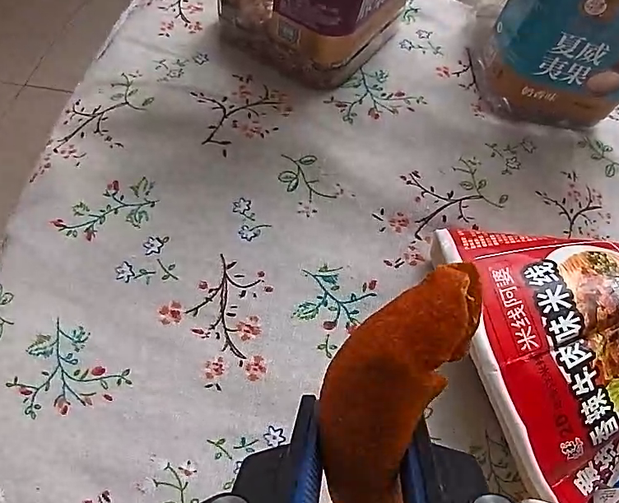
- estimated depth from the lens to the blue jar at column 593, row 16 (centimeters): 20.5
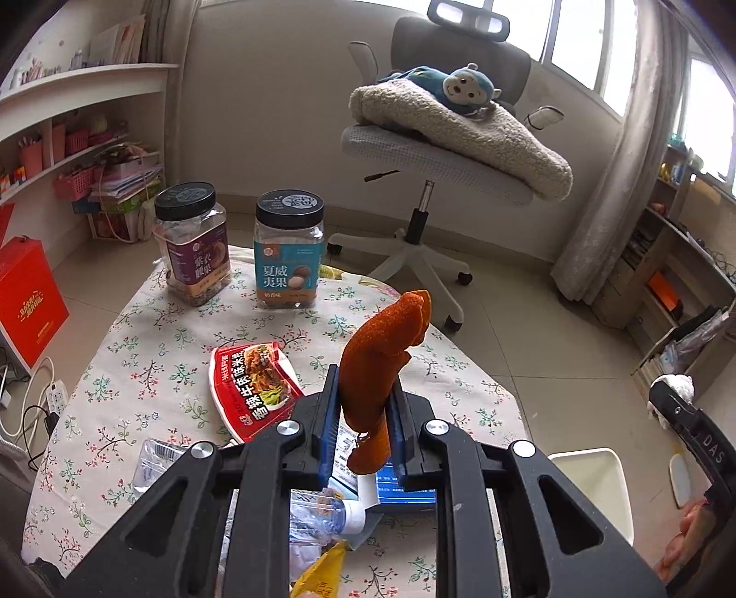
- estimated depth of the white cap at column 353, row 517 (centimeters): 17.4
